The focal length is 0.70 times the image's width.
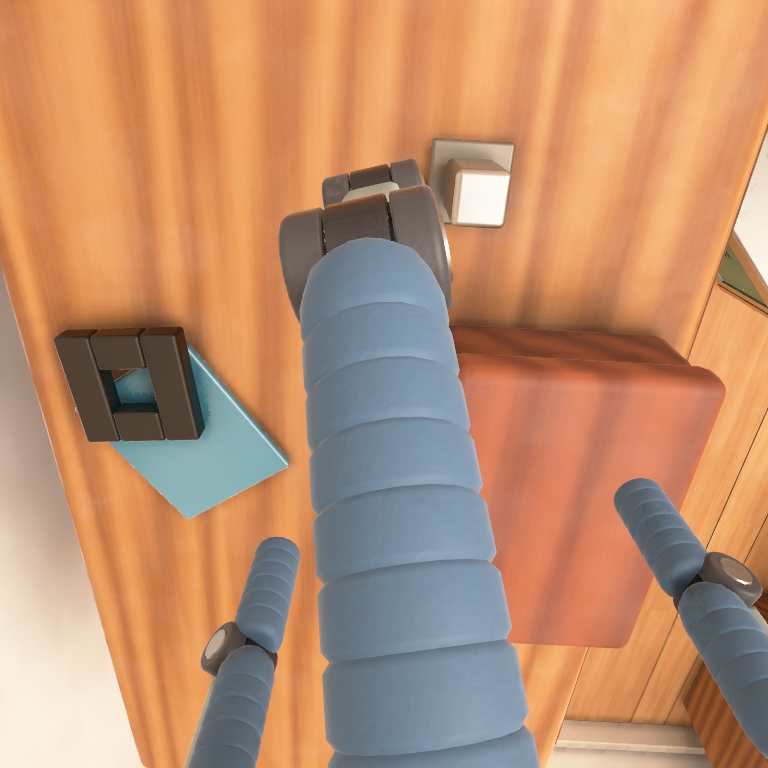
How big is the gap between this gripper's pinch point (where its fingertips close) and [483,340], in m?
0.190

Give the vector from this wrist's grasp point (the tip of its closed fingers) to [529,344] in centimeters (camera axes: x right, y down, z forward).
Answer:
(7.7, -4.2, 17.6)

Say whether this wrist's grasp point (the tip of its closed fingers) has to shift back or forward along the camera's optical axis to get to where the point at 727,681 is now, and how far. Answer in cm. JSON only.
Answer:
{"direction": "back", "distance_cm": 5.1}

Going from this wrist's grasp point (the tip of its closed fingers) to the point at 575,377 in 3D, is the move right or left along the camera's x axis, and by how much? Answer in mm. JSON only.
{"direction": "right", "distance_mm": 91}

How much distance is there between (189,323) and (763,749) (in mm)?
370

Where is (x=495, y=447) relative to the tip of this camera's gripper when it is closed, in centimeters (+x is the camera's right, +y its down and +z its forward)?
(5.0, 2.1, 15.1)

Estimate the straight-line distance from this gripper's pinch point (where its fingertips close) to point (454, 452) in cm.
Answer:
12.9

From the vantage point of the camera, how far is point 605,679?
6.221 ft

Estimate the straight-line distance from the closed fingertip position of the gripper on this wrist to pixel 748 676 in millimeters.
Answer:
96

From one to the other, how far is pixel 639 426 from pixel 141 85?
1.151ft

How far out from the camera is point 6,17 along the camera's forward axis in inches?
12.04

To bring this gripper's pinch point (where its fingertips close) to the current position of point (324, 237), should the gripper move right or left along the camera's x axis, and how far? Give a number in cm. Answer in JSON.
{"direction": "left", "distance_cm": 2.2}

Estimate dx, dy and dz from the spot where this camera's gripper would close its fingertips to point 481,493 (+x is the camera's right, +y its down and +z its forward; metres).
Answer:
(0.045, 0.051, 0.168)

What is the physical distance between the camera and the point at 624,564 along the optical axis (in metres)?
0.368

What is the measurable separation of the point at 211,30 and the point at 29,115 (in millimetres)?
124

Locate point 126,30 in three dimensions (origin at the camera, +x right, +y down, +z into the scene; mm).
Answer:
(-144, -198, 307)

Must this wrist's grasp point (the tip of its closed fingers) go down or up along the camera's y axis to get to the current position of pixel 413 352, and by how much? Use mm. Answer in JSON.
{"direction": "up", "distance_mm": 20}

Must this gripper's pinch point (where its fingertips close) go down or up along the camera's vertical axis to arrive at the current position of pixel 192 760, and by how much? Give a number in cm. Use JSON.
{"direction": "down", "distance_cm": 7.3}

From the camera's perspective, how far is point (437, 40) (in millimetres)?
307

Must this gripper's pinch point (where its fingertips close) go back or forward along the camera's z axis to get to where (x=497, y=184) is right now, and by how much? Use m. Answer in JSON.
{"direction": "forward", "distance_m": 0.110}
